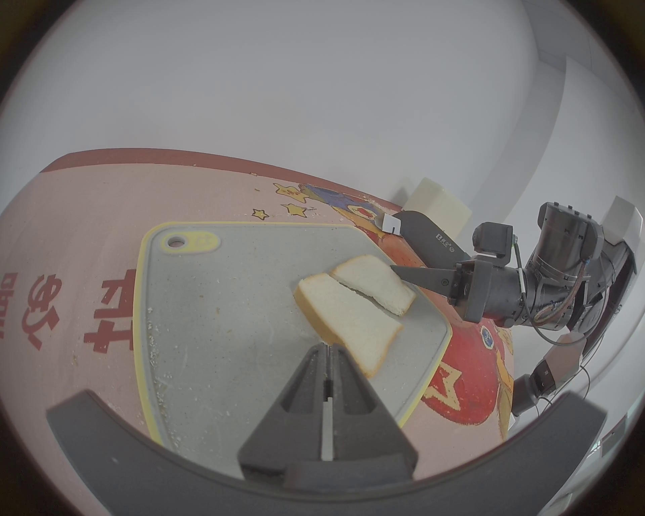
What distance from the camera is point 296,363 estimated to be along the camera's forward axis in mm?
85

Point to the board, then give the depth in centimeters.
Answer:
(201, 322), 7.9 centimeters

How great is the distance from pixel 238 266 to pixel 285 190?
0.195 meters

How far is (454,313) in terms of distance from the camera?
20.3cm

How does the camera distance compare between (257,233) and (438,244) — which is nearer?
(257,233)

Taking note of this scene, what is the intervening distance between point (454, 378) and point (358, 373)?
0.443ft

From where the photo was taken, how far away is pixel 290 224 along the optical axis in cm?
19.4

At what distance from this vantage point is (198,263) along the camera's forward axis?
0.342 ft

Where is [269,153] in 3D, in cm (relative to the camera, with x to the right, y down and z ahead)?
(-11.4, -23.2, 35.4)

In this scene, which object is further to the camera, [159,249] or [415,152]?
[415,152]

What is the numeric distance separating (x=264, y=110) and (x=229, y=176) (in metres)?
0.180

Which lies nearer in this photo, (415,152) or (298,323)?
(298,323)

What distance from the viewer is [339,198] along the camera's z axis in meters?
0.377

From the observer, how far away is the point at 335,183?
473 millimetres

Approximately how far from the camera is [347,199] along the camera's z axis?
15.49 inches

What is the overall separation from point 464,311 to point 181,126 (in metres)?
0.490

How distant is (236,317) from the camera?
0.091 m

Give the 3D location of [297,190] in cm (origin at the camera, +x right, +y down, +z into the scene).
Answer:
(-4.2, -11.8, 30.4)
